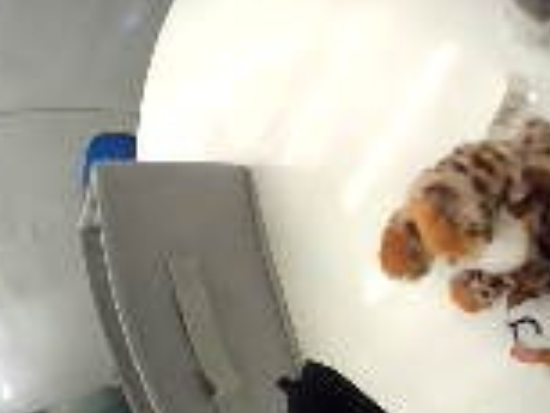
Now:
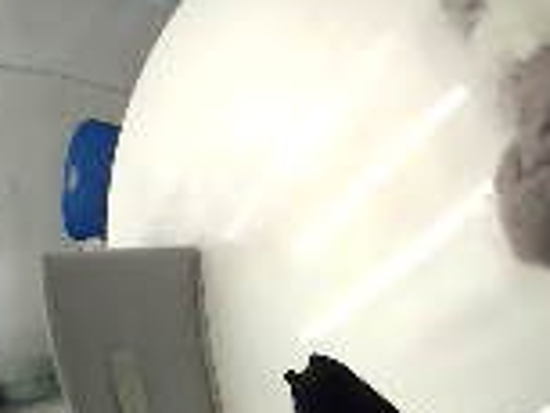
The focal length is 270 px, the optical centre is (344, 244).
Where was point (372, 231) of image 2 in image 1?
[418, 64]
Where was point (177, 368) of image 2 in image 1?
[242, 278]
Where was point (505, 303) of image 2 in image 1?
[546, 80]
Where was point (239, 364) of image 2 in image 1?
[306, 259]
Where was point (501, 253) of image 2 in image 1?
[527, 44]
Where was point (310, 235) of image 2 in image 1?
[362, 90]
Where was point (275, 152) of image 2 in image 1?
[312, 45]
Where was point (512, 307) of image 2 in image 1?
out of view
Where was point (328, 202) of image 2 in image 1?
[373, 58]
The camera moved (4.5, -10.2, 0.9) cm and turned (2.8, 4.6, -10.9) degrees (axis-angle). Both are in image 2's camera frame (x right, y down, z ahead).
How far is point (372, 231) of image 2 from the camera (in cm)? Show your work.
Same point in image 1: (418, 64)
Lens distortion: too large to triangulate
Estimated depth ≈ 16.9 cm
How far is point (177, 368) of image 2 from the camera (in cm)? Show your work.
Same point in image 1: (242, 278)
Lens distortion: too large to triangulate
Estimated depth ≈ 23.3 cm
